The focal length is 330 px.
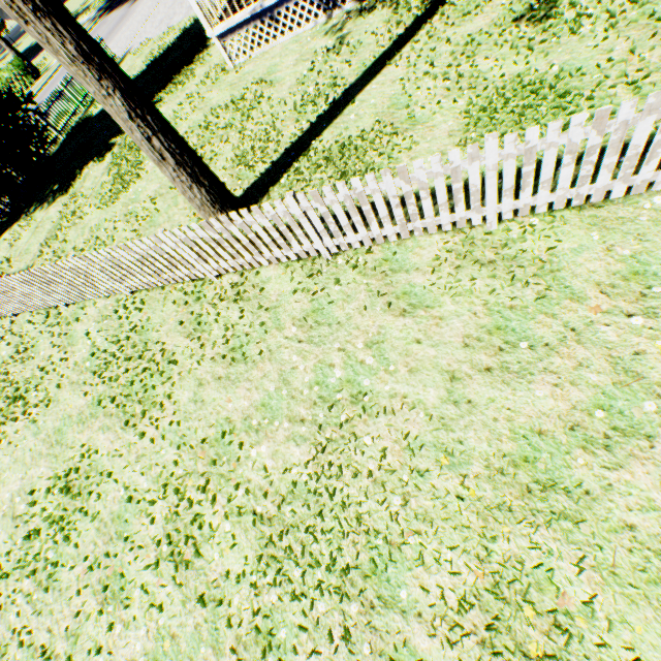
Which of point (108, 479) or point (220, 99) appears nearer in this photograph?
point (108, 479)

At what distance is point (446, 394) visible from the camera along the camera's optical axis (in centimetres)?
391

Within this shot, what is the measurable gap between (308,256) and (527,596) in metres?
5.17

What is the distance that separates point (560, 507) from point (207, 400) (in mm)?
4742

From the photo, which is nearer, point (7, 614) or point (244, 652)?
point (244, 652)

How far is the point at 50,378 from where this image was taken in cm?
748

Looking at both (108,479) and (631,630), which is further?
(108,479)

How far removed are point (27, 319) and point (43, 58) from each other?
152 feet

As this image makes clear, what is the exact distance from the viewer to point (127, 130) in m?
5.41

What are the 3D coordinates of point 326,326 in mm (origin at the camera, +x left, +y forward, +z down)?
(55, 5039, -55)

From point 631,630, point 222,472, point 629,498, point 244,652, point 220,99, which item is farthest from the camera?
point 220,99

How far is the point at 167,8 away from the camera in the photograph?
2103 cm

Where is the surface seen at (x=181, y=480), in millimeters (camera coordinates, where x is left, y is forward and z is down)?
(2194, 4859, 2209)

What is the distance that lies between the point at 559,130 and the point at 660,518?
12.1 ft

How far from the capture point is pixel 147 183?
1015cm

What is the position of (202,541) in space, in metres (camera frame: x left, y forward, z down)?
(1.66, 4.31, 2.75)

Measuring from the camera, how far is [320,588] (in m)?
3.52

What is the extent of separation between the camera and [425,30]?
25.1 ft

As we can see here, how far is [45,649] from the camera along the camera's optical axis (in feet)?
14.7

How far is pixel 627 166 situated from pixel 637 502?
3.42 m

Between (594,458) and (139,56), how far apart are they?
84.6 ft

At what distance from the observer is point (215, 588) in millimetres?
3904

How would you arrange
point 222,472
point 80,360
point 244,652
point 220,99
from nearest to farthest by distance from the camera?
point 244,652 < point 222,472 < point 80,360 < point 220,99
